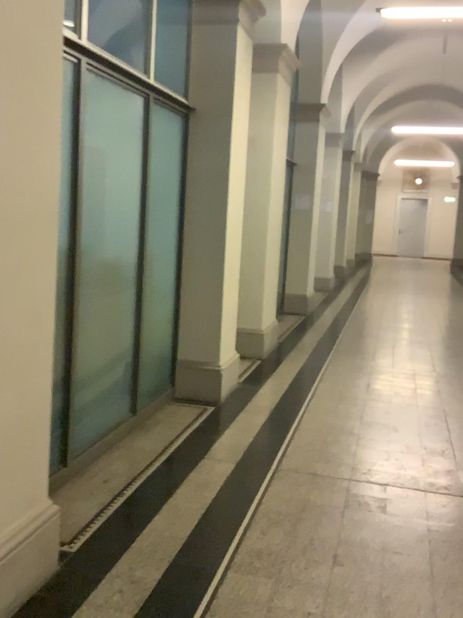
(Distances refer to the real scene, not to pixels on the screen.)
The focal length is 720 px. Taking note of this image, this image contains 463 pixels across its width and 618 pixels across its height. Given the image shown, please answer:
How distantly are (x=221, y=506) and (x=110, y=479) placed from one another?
0.62 m

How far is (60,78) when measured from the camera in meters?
3.21

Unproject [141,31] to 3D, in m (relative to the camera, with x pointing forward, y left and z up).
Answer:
(4.24, 0.55, 1.67)

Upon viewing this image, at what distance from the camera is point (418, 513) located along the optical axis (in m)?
3.57

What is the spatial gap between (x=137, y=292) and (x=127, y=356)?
41 cm

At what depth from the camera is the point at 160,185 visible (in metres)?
4.63

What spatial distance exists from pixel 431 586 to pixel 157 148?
2.95m

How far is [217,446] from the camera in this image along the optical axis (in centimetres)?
437

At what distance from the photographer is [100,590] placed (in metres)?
2.72

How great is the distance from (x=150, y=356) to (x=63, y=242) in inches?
66.6

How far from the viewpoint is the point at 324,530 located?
3.33 m

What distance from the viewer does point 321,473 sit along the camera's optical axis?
13.2 ft

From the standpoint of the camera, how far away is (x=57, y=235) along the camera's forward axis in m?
3.33

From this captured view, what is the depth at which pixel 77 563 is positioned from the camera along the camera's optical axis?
2903 mm

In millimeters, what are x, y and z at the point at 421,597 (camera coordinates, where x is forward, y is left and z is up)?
(2803, -729, -1101)

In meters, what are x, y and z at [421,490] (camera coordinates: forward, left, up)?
(3.87, -1.01, -0.96)
